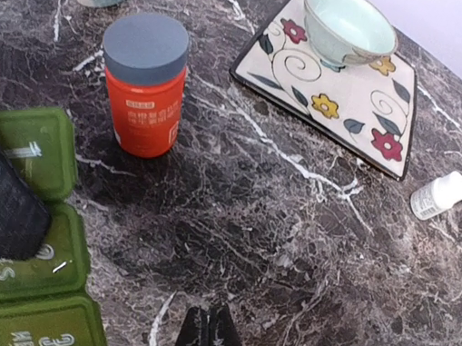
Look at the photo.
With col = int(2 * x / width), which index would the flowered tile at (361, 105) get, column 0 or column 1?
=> Column 1
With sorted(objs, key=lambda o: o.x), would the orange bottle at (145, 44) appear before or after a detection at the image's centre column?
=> Before
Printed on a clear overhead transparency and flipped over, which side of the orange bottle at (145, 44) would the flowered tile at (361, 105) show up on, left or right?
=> Left
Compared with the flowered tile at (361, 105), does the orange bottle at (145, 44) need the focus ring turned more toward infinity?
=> No
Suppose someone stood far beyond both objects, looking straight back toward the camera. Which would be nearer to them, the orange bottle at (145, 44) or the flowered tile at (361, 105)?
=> The flowered tile
